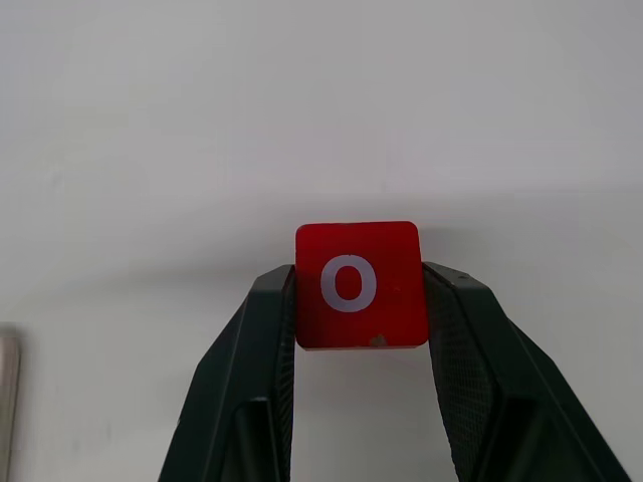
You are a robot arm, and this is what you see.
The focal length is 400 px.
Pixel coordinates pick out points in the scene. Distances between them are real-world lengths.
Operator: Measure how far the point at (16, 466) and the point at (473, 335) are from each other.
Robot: 0.155 metres
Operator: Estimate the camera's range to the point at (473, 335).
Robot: 0.066 metres
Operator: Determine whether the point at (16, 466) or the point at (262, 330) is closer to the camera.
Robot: The point at (262, 330)
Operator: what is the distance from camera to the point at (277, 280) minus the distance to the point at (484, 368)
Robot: 0.023 metres
